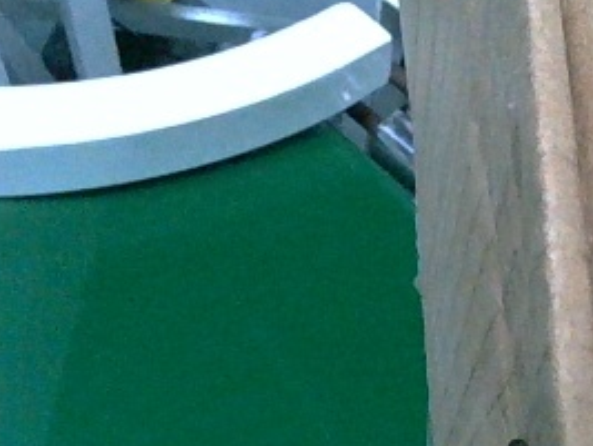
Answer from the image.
closer one? point (181, 365) / point (585, 433)
Point (585, 433).

How far off is point (181, 365) from point (121, 183) (inches)?
4.6 inches.

Out of point (496, 307) and point (318, 258), which one is the farther away?
Point (318, 258).

Estimate the real-world distance between point (252, 163) and point (496, 307). Give it in inches.
15.4 inches.

What distance separates point (252, 163) from the camera (inches)?
19.2 inches.

